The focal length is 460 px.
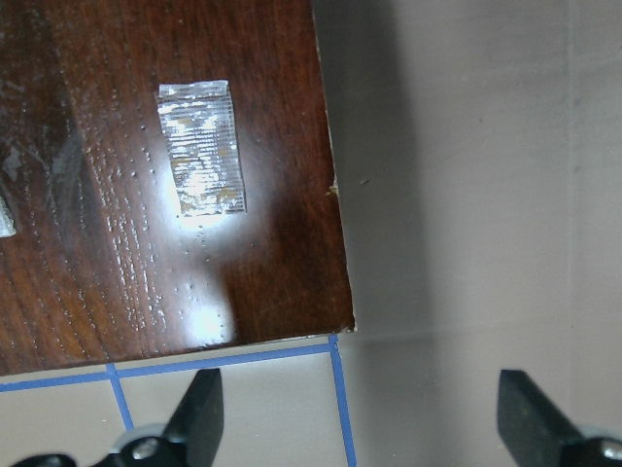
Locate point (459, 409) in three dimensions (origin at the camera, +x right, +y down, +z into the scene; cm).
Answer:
(15.0, 18.9, 48.5)

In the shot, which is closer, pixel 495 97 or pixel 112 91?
pixel 112 91

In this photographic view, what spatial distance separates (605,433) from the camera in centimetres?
48.8

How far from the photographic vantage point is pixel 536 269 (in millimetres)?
435

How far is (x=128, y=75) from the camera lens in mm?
200

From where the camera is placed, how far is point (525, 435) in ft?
0.398

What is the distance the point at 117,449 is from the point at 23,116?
17.3cm

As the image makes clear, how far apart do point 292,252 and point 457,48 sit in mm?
260

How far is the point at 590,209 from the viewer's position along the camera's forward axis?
417mm

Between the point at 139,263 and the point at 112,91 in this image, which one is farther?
the point at 139,263

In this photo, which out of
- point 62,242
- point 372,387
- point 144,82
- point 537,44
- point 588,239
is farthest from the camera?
point 372,387

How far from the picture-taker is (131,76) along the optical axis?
200 mm

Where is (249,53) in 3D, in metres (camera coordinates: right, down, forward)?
(-0.030, -0.077, 0.195)

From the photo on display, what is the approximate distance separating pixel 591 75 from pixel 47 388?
60.8 centimetres

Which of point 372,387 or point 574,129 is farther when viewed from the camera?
point 372,387

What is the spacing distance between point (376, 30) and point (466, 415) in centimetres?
39.6

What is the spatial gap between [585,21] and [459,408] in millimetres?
384

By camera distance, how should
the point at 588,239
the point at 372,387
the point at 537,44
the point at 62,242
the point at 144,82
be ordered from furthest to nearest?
the point at 372,387 → the point at 588,239 → the point at 537,44 → the point at 62,242 → the point at 144,82

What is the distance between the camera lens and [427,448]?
1.645 feet

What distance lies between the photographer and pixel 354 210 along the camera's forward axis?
1.382 feet

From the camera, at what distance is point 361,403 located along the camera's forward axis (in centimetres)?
48.4

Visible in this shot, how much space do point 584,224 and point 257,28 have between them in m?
0.364

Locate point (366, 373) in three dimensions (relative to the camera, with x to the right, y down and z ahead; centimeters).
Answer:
(5.0, 14.6, 47.3)
